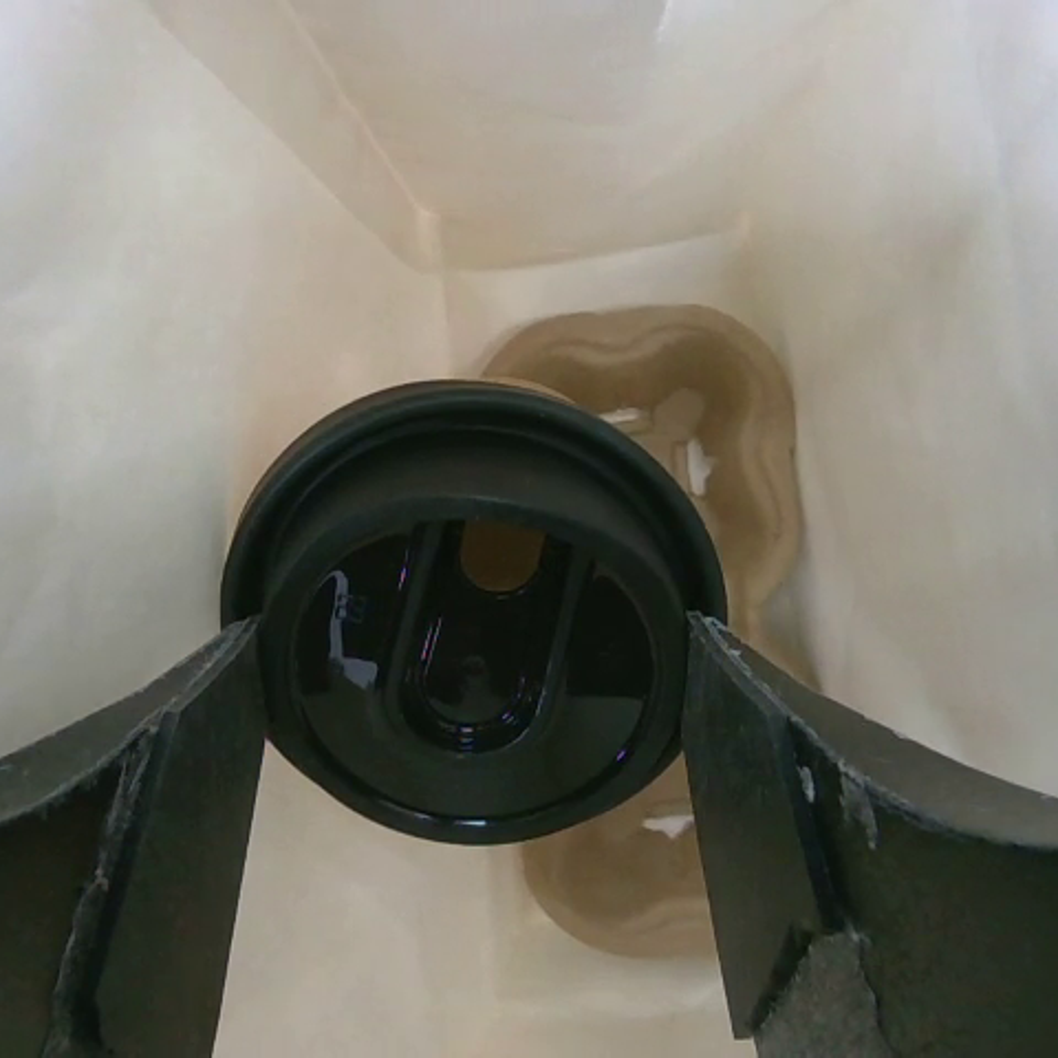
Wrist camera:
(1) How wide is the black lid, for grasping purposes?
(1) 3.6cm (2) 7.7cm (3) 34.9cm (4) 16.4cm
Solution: (2)
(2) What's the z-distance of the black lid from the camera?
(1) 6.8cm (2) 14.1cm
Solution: (2)
